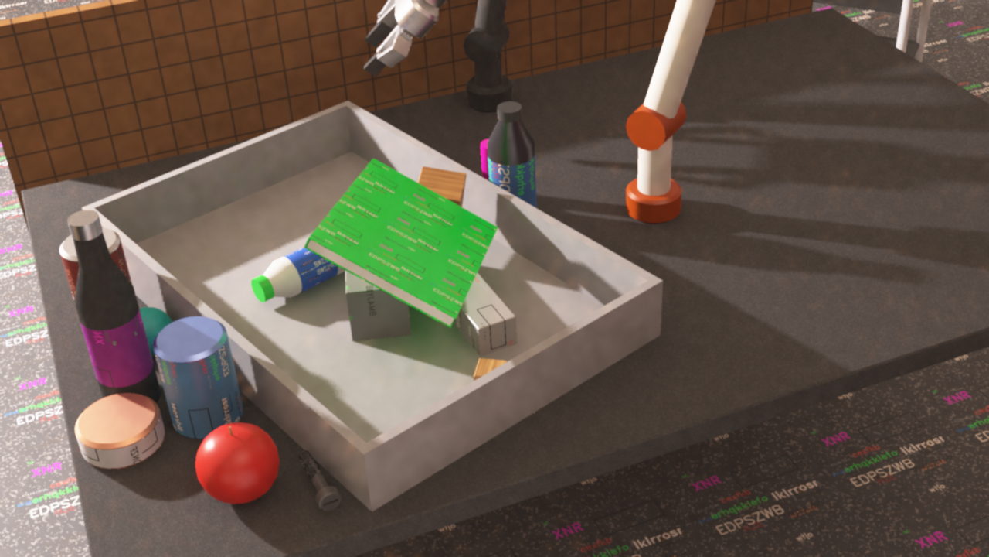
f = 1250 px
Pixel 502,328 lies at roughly 5 feet from the camera.
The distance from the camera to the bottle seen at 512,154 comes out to 5 feet.
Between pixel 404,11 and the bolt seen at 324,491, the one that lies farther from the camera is pixel 404,11.
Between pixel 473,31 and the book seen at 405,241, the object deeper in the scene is pixel 473,31.
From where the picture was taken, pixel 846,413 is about 7 feet away.
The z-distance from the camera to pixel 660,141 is 5 feet.
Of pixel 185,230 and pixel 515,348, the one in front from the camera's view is pixel 515,348.
